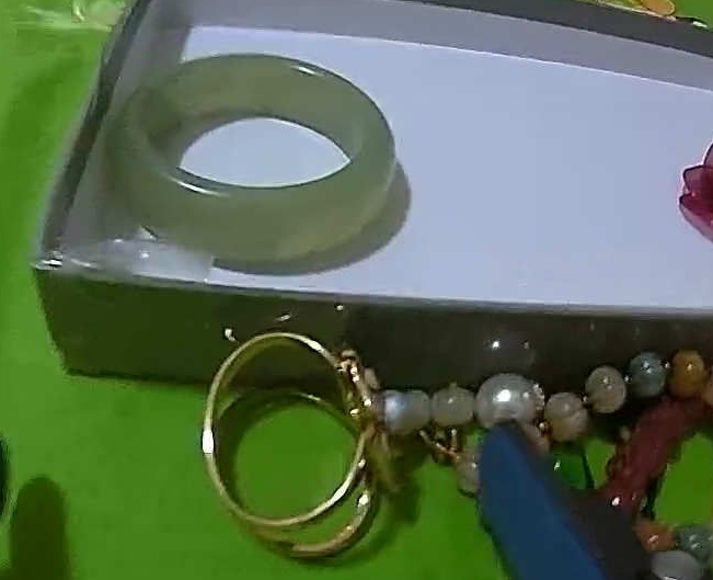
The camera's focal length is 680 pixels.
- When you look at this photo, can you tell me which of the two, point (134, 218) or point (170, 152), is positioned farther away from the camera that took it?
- That would be point (170, 152).
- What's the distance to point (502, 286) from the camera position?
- 17.8 centimetres.
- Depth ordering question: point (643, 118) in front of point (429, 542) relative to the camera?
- No
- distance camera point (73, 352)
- I'd estimate 13.3 centimetres.
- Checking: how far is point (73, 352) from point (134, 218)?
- Around 4.4 centimetres, point to point.
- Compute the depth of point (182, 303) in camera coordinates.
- 12.5 centimetres or so.
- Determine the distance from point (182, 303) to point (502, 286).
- Just about 8.9 centimetres.
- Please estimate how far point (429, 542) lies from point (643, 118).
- They're about 20.5 centimetres apart.
